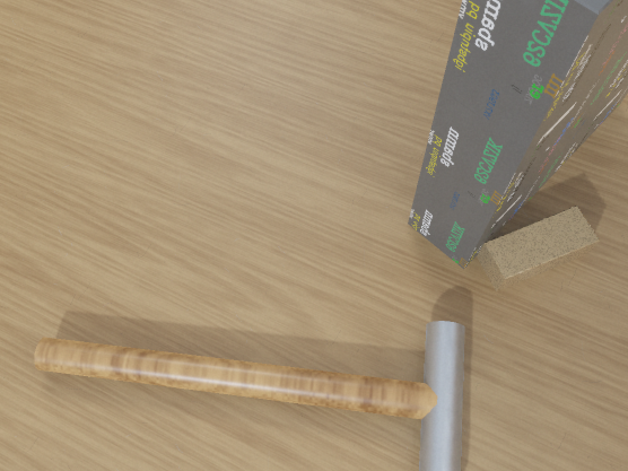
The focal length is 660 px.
**Could you tell me how far apart the hammer at (302, 386) and the box at (550, 49) really are, in cm? Leave out the unit.**
28

**Identify whichever of the hammer at (302, 386) and the box at (550, 49) lies farther from the camera.**
hammer

**Estimate depth: the spot at pixel (460, 352). Answer in cm. Leave out the unit.**
47

**Of the spot at pixel (459, 38) and the spot at pixel (476, 190), which has the smaller depth?**
spot at pixel (459, 38)

**Measure the spot at pixel (612, 130) to the spot at pixel (459, 38), straight line. Answer in cm. Leave out the unit.**
29

**How far does the spot at pixel (52, 359) sit from the spot at pixel (476, 190), in cm? Leave out the unit.**
32

